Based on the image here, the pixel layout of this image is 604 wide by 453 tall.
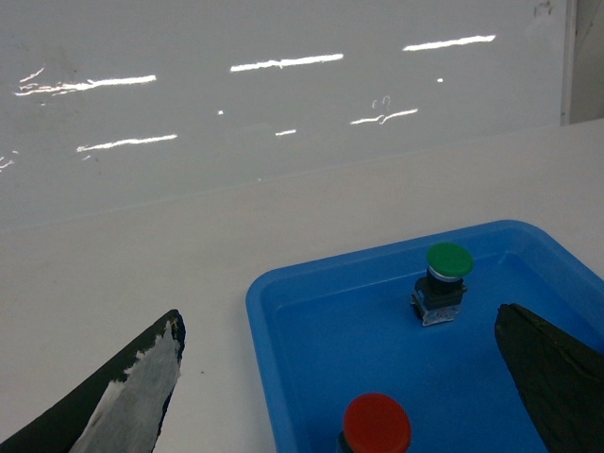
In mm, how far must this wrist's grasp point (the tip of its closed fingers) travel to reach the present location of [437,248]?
240

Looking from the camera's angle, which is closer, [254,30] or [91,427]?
[91,427]

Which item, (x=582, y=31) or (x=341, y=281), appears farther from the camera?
(x=582, y=31)

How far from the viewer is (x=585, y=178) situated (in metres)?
0.55

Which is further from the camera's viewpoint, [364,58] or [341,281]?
[364,58]

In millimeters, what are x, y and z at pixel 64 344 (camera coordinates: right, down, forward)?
(-224, 101, 346)

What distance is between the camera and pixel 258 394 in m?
0.31

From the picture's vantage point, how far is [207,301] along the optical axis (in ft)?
1.25

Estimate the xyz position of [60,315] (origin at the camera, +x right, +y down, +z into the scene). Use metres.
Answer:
(-0.244, 0.079, 0.371)

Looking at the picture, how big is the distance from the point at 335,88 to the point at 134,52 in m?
0.26

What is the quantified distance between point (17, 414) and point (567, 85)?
0.88m

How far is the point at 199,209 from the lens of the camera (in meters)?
0.50

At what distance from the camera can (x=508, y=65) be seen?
2.073 ft

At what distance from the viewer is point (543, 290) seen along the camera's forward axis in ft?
1.27

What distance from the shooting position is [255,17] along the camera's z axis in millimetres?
491

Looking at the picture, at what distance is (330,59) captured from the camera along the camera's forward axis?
53.7cm

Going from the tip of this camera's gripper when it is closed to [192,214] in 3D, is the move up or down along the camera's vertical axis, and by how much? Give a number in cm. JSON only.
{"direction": "up", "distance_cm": 4.8}

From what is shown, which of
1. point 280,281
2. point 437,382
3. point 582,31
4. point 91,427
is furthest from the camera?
point 582,31

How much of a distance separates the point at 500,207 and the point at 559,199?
87 mm

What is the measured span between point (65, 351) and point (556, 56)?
32.46 inches

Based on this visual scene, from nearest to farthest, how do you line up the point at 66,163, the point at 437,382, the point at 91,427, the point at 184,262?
the point at 91,427 → the point at 437,382 → the point at 184,262 → the point at 66,163

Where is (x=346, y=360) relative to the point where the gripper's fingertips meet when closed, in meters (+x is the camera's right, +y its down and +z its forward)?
(0.021, 0.085, 0.226)

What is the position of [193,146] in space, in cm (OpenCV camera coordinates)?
(-15.9, -11.9, 51.7)

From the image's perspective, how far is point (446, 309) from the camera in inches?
13.34

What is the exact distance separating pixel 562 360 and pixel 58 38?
0.56m

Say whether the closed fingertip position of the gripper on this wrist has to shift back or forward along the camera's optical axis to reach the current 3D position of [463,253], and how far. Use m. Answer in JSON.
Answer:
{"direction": "forward", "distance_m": 0.216}

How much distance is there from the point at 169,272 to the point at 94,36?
0.29 metres
